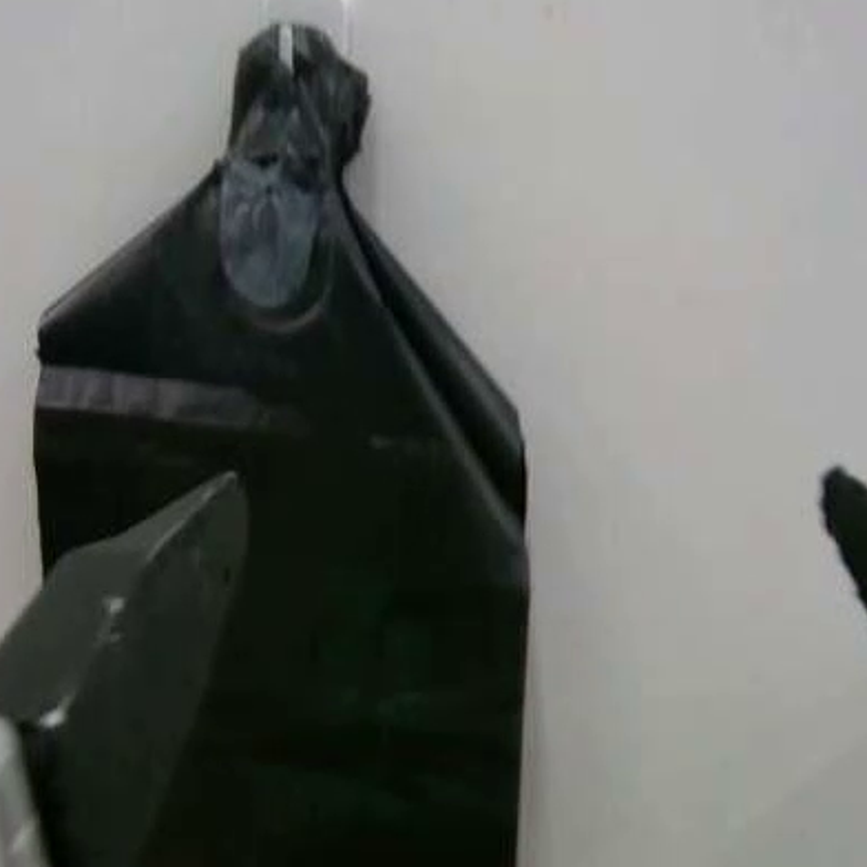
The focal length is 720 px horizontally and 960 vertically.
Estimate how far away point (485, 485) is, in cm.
41.8
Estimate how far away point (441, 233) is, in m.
0.436
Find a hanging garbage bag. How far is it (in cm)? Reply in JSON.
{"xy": [310, 598], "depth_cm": 44.6}
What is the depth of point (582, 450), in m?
0.453
